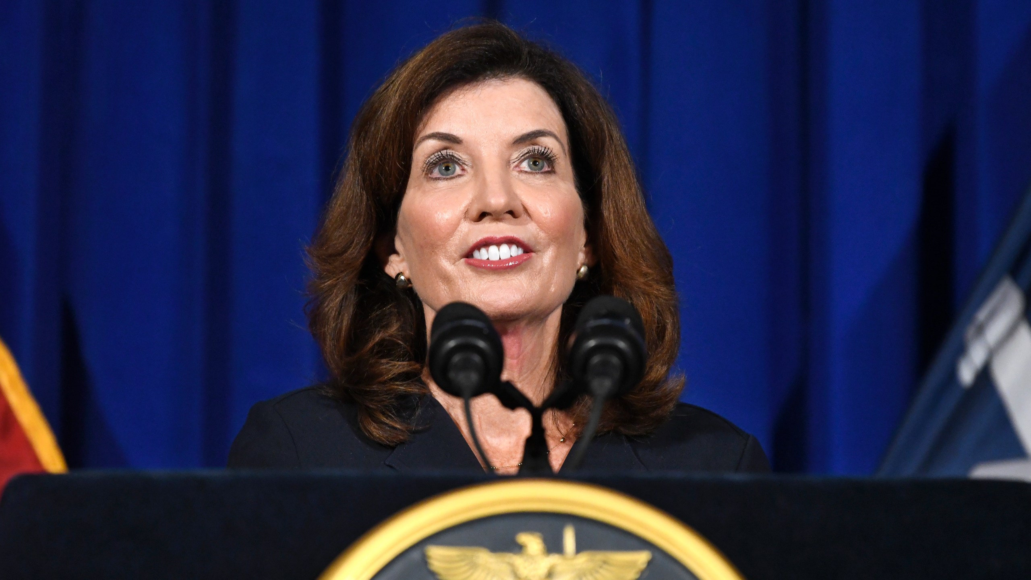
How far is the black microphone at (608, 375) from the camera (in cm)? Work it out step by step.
Edge pixels: (589, 302), (578, 468)
True span across the view ≈ 10.2 cm
Apparent span = √((589 − 578)² + (468 − 302)²) = 166 px
Focal length ≈ 5670 px
Distance = focal length × true span ÷ apparent span = 5670 × 10.2 ÷ 166 = 348.4 cm
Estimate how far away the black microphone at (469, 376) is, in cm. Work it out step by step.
Edge pixels: (452, 302), (493, 471)
True span across the view ≈ 10.6 cm
Apparent span = √((493 − 452)² + (471 − 302)²) = 174 px
Distance = focal length × true span ÷ apparent span = 5670 × 10.6 ÷ 174 = 345.4 cm
